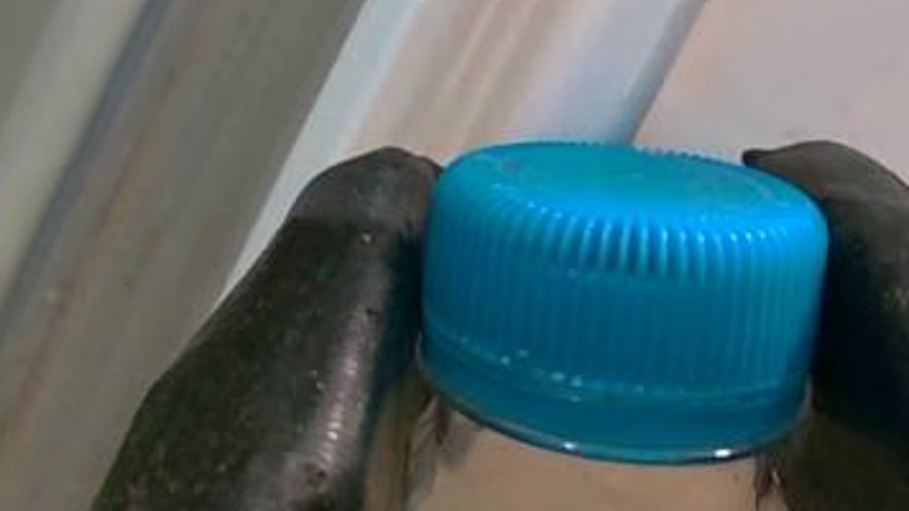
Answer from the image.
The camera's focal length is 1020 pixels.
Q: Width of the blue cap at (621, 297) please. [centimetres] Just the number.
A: 3
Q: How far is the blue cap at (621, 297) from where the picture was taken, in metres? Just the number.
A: 0.07
